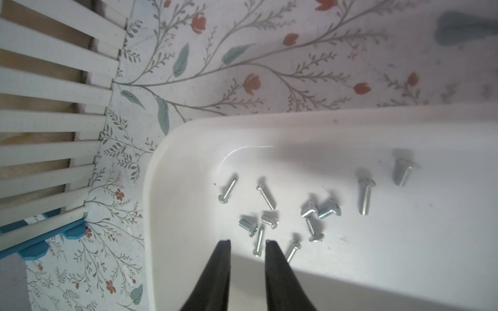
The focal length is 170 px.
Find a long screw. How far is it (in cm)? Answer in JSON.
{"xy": [223, 197], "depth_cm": 16.0}
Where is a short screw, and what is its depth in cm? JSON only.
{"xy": [261, 187], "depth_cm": 14.8}
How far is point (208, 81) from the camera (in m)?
0.165
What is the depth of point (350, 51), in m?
0.123
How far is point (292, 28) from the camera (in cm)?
13.5
